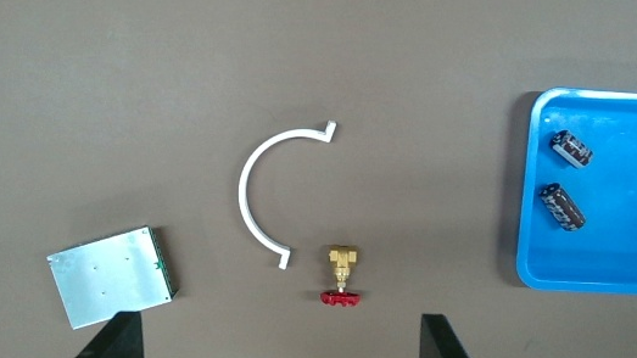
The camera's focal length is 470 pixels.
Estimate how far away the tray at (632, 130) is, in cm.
61.0
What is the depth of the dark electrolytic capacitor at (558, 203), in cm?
60.6
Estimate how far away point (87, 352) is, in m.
0.122
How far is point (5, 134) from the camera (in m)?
0.596
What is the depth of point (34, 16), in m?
0.587
